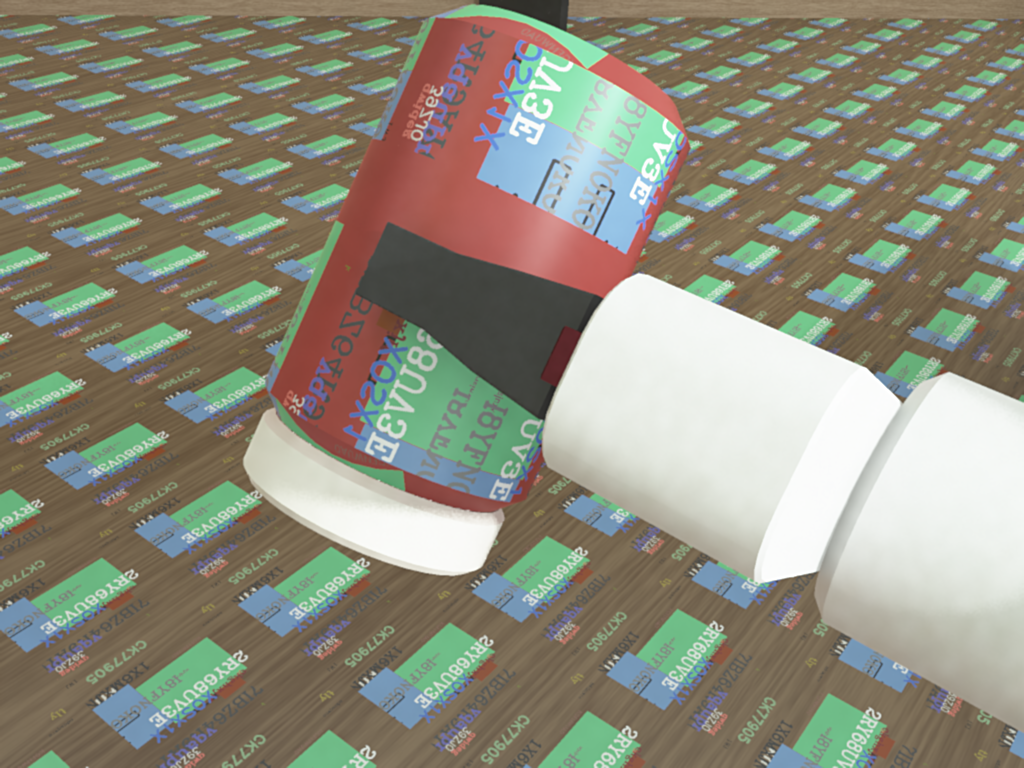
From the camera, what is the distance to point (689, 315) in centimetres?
14.4

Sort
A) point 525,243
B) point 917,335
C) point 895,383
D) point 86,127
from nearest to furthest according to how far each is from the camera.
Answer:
1. point 525,243
2. point 895,383
3. point 917,335
4. point 86,127

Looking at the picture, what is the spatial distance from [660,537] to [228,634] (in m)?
0.519

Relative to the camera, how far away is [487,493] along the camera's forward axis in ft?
0.707

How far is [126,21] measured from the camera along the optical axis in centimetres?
287.4

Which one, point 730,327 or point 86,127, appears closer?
point 730,327

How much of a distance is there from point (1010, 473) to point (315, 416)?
0.125 meters

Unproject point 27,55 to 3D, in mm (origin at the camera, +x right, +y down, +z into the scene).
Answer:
(-1199, -813, 2599)

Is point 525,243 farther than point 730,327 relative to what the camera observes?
Yes

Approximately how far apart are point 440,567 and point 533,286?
77 mm

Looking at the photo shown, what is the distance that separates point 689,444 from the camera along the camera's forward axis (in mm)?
138

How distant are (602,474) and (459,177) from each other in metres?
0.080

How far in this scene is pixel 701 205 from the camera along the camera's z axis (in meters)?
2.102

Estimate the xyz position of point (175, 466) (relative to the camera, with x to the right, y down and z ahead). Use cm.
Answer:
(-43.1, 10.6, 134.5)

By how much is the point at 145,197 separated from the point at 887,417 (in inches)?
78.57

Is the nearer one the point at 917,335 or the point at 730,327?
the point at 730,327

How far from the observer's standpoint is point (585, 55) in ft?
0.661

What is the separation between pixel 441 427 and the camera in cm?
20.6

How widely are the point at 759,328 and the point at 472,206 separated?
0.076 m

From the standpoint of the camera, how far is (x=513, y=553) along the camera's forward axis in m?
1.250

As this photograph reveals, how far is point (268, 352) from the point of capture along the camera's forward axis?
1574 mm

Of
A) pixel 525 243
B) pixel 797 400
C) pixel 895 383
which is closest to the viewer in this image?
pixel 797 400

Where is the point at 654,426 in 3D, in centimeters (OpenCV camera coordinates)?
(1.9, 0.6, 14.0)
